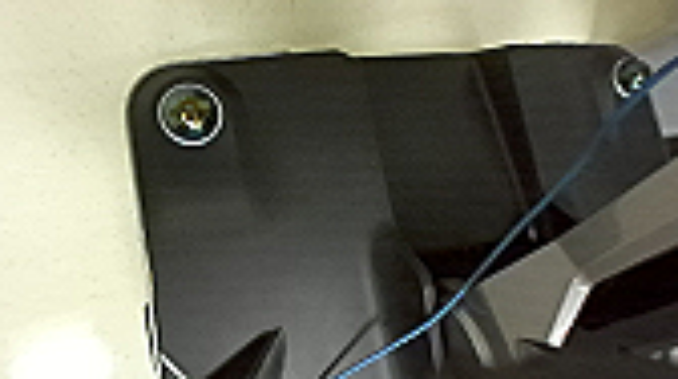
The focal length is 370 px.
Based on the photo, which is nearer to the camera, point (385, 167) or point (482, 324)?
point (482, 324)

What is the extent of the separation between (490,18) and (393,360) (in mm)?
737

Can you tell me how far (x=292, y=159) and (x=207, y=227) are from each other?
0.097 meters

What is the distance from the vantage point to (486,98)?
0.464 meters

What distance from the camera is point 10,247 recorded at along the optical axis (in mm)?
531

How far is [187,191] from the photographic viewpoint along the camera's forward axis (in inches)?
12.55

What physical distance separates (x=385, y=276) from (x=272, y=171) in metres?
0.143

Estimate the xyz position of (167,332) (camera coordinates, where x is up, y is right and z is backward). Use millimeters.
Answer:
(-118, -140, -299)

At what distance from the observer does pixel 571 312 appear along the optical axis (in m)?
0.226

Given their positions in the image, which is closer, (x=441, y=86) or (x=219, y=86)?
(x=219, y=86)

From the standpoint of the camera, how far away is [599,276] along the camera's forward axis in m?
0.216

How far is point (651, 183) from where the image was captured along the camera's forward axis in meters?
0.209

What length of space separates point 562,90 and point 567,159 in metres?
0.088

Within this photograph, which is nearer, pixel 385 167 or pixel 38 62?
pixel 385 167

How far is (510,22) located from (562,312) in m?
0.750

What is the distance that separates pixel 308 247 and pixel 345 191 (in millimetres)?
63

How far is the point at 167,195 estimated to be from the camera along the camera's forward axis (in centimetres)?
31.4

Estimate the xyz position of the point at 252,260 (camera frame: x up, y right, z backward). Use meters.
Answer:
(-0.063, -0.077, -0.324)

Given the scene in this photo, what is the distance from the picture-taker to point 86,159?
559 mm

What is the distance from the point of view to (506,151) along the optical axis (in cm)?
45.0

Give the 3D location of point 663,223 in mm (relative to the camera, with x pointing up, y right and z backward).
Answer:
(-18, 171, -193)

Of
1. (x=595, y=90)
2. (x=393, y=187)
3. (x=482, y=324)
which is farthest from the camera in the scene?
(x=595, y=90)

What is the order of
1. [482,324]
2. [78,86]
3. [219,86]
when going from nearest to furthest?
[482,324]
[219,86]
[78,86]
